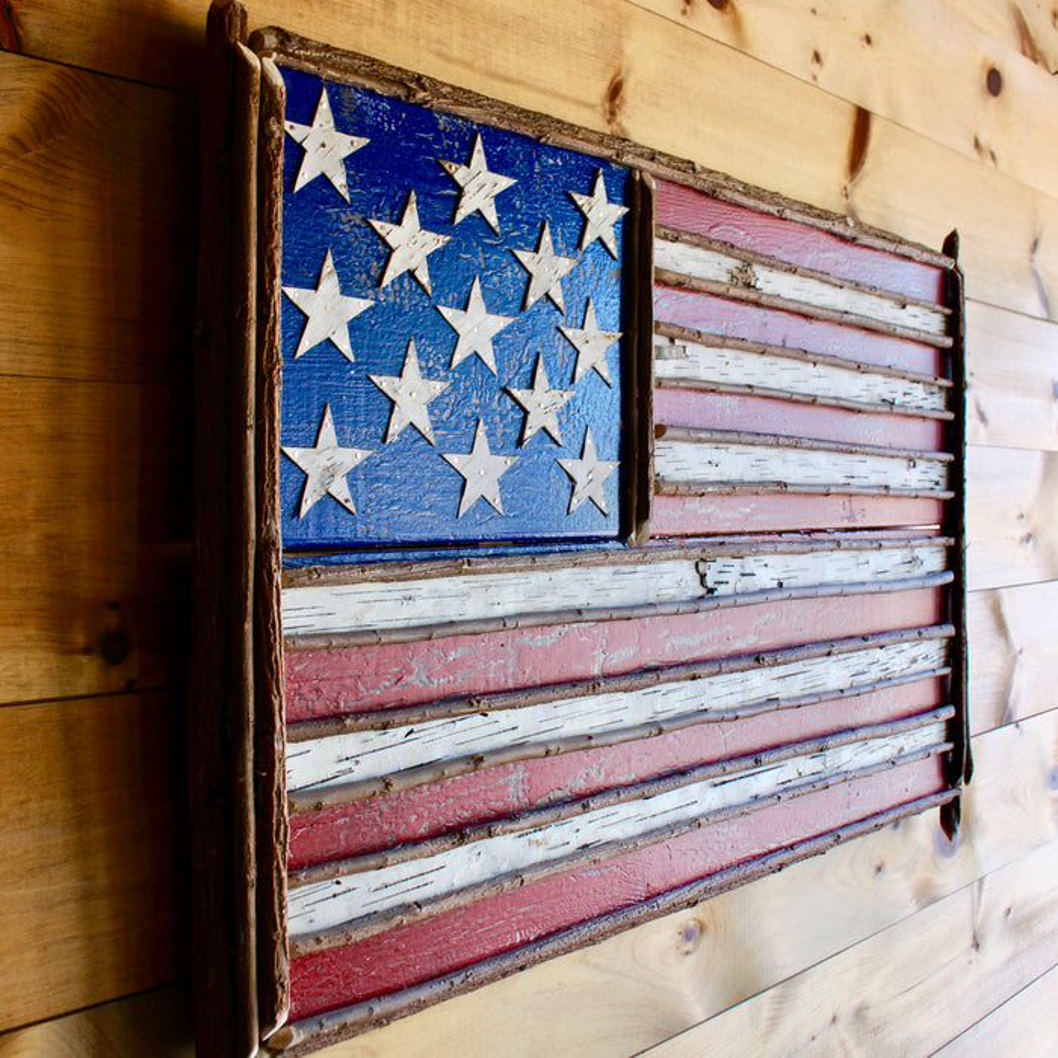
Q: Need the white wooden star located at (325, 467)'s length.
[a] 0.067 m
[b] 0.135 m
[c] 0.033 m
[d] 0.273 m
A: a
Q: Please determine how far apart the blue canton panel located at (416, 360) and the white wooden star located at (325, 467) are.
[a] 0.090 m
[b] 0.064 m
A: a
